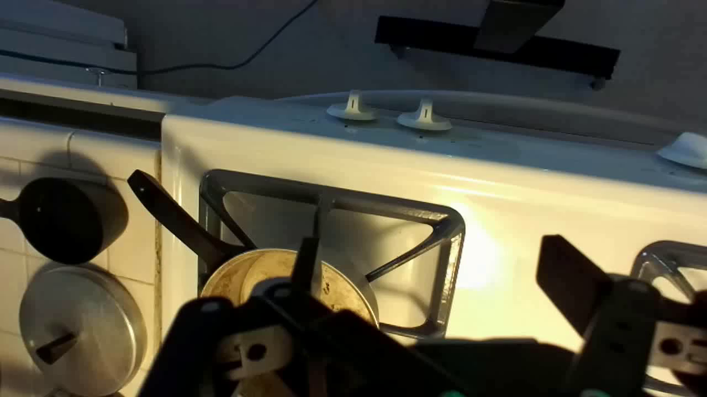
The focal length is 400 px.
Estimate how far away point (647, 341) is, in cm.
8.7
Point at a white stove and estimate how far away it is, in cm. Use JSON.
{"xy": [595, 192], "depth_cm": 33.2}
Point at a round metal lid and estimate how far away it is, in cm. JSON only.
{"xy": [82, 324], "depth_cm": 45.2}
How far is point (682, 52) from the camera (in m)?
1.073
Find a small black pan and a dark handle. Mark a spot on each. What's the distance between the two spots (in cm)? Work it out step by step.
Small black pan: pixel (67, 213), depth ≈ 41.6 cm
Dark handle: pixel (212, 250), depth ≈ 34.0 cm
Difference across the image ≈ 17.8 cm
Depth difference = 41.6 − 34.0 = 7.6 cm
Distance = √(difference across the image² + depth difference²) = √(17.8² + 7.6²) = 19.4 cm
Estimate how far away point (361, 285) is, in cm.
34.6
